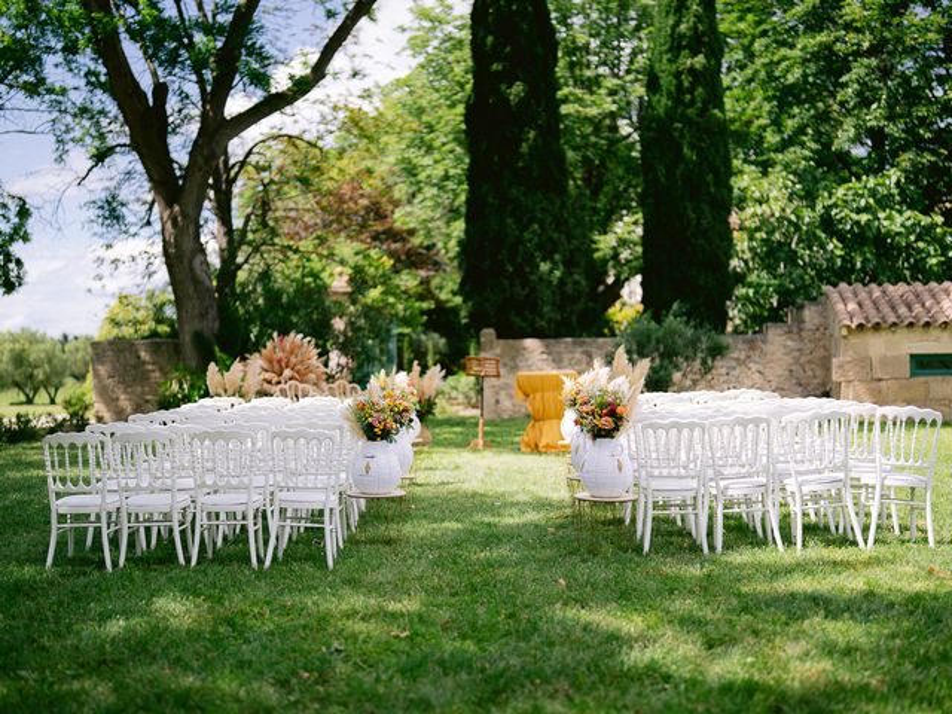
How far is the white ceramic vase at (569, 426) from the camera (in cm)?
1089.1
